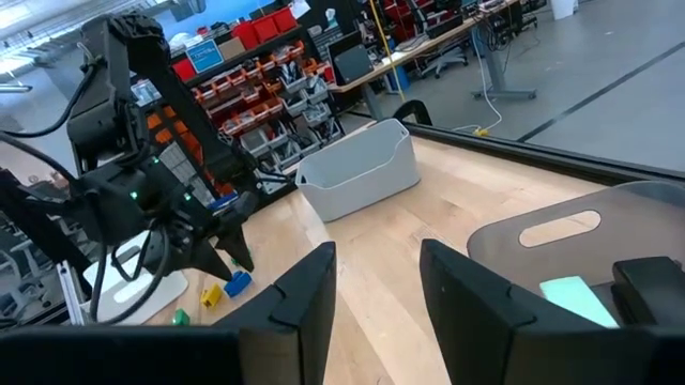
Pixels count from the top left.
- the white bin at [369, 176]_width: 0.179 m
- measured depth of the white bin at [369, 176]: 0.532 m
